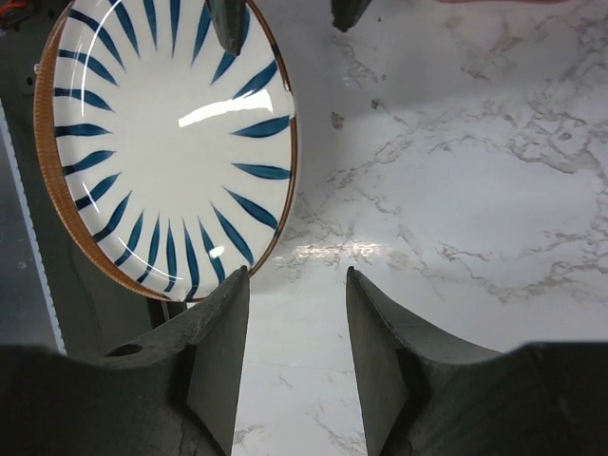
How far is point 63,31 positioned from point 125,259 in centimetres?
15.5

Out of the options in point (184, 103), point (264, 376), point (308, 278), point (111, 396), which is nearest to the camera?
point (111, 396)

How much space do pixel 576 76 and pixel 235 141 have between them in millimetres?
176

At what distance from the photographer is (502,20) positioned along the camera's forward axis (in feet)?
0.608

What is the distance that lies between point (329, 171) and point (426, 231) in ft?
0.227

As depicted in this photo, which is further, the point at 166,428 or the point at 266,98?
the point at 266,98

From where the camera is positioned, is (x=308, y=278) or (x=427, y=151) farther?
(x=308, y=278)

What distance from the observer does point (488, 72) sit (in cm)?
19.2

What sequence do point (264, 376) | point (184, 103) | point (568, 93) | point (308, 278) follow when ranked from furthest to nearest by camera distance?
point (264, 376), point (308, 278), point (184, 103), point (568, 93)

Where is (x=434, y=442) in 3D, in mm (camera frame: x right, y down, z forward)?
(22, 35, 60)

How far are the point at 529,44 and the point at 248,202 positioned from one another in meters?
0.165

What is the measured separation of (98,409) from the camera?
45 mm

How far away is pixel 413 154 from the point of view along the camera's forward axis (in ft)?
0.701

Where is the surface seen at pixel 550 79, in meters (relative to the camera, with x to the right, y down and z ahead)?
(0.124, -0.075, 0.183)

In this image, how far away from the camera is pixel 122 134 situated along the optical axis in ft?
0.815

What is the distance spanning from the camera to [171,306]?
0.310 metres

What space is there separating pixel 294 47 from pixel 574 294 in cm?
21.2

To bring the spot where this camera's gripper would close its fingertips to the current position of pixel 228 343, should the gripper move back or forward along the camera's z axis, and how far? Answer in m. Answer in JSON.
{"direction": "back", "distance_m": 0.044}

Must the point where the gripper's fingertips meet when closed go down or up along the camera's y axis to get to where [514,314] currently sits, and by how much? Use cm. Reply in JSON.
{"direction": "down", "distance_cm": 2.9}

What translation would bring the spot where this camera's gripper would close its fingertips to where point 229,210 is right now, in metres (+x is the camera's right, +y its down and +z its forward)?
(-0.041, -0.031, 0.069)

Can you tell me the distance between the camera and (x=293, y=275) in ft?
0.847

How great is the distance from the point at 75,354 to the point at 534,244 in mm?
394

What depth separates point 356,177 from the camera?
22.8 centimetres

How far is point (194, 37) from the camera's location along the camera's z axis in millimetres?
207

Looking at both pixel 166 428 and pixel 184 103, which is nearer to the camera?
pixel 166 428

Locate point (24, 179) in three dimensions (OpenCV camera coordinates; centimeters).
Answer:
(-25.0, -4.5, 33.0)

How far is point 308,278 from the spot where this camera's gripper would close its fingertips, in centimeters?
10.6
